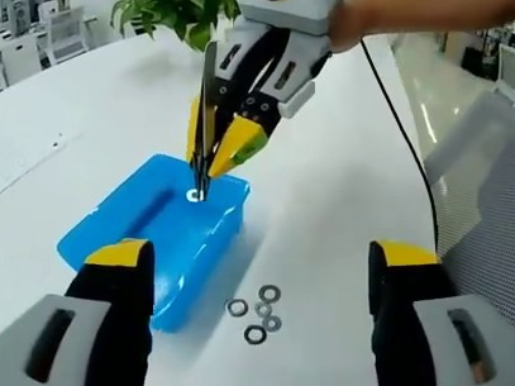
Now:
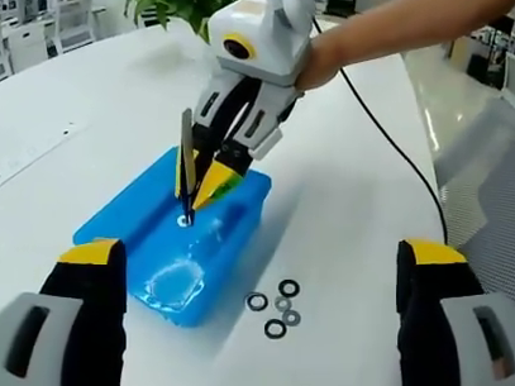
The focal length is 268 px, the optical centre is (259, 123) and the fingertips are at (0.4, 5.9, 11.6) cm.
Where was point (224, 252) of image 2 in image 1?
[205, 256]
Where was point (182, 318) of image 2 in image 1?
[162, 323]
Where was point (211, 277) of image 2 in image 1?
[192, 282]
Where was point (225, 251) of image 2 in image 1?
[206, 254]
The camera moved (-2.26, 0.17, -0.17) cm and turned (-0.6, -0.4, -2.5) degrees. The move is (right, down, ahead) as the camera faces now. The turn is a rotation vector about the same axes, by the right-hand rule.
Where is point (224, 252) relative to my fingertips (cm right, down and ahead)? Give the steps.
Same point in image 1: (205, 256)
Lens distortion: too large to triangulate
Estimated depth ≈ 19.3 cm
Right of the camera ≈ -2.8 cm
Down from the camera ≈ 10.2 cm
Offset = (right, down, depth) - fingertips = (-2.8, 10.2, 19.3) - (0.4, 5.9, 11.6) = (-3.2, 4.3, 7.7) cm
If I closed now, would that point be between the fingertips? no
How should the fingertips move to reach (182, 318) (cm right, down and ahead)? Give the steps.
Same point in image 1: (162, 323)
Lens distortion: too large to triangulate
Estimated depth ≈ 14.2 cm
Right of the camera ≈ -5.3 cm
Down from the camera ≈ 13.4 cm
Offset = (right, down, depth) - fingertips = (-5.3, 13.4, 14.2) - (0.4, 5.9, 11.6) = (-5.7, 7.5, 2.6) cm
If I closed now, would that point be between the fingertips? no
